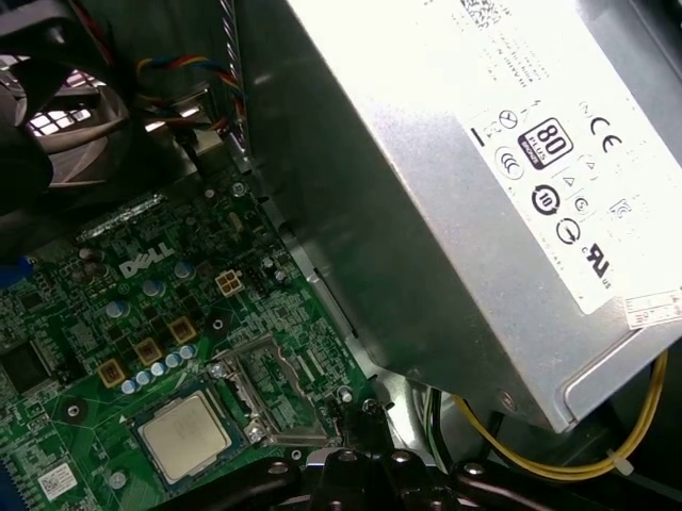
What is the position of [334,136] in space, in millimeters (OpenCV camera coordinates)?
(-2, -31, 106)

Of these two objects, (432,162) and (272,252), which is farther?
(272,252)

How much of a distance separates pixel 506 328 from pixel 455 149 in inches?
1.52

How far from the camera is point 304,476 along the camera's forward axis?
0.10 metres

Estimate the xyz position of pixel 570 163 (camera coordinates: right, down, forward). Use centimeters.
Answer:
(5.1, -2.2, 9.3)

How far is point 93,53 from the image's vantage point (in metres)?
0.09

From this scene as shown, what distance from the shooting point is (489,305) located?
85 mm

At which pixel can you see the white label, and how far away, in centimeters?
[547, 176], 9.1 centimeters

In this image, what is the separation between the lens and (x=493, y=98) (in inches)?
3.63

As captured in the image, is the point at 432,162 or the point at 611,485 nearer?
the point at 432,162

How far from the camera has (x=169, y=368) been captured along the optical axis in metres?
0.20

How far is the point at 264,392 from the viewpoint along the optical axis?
8.26 inches

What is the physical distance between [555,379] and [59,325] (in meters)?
0.21

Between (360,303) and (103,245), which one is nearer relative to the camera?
(360,303)

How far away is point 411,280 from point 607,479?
0.628ft

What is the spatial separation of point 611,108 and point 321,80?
2.66 inches

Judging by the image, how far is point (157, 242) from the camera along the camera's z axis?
21.3 cm

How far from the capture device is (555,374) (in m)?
0.09
